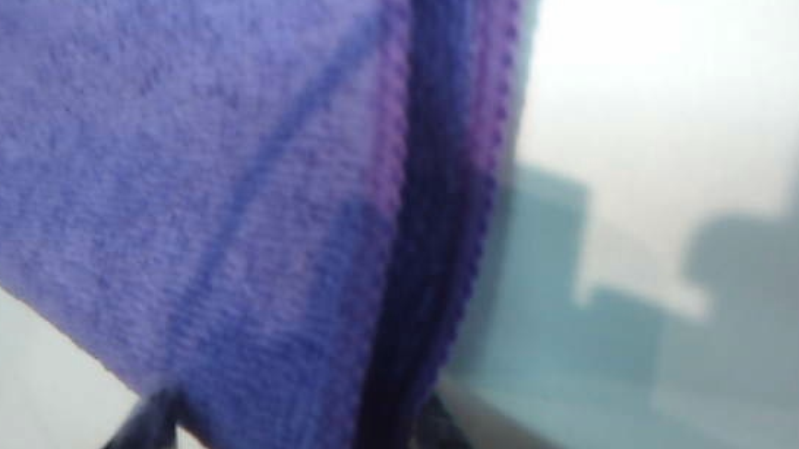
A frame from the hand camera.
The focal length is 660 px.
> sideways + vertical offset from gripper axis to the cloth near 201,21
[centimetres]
Left 1.9 centimetres, up 3.9 centimetres
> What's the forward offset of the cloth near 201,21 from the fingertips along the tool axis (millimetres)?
43 millimetres
